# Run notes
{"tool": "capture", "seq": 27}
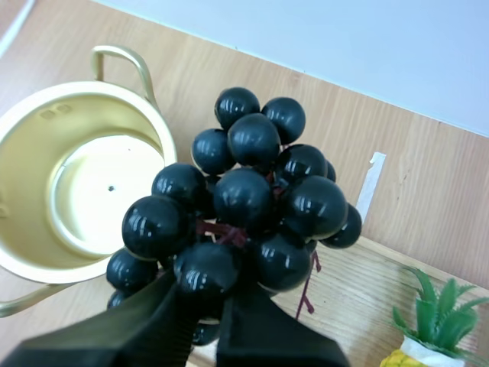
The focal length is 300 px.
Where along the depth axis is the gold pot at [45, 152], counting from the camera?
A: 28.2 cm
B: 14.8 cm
A
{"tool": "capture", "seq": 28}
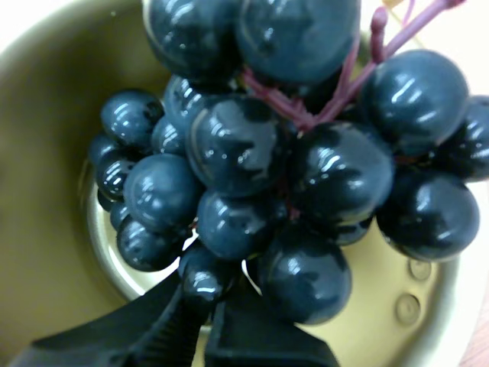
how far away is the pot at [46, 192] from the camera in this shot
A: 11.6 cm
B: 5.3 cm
A
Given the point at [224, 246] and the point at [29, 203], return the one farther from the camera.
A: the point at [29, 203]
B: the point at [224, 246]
A
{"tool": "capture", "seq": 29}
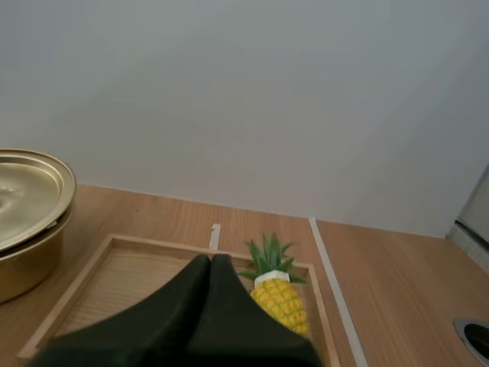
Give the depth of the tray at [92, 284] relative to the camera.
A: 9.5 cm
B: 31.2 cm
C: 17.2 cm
B
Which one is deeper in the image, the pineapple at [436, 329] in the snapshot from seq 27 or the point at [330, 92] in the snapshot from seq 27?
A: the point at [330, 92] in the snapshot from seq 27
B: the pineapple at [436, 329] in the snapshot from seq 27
A
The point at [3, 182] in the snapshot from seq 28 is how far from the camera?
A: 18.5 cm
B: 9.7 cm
B
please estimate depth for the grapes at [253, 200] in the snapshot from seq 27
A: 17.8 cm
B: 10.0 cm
B
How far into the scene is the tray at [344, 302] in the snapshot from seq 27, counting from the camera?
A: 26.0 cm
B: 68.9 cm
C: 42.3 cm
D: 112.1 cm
A
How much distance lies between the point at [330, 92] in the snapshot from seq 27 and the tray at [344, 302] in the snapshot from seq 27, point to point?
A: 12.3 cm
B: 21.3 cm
B
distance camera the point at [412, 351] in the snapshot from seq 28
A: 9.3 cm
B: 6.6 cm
A
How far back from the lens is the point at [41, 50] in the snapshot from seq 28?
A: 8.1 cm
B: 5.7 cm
A
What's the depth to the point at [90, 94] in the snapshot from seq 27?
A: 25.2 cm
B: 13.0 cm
A
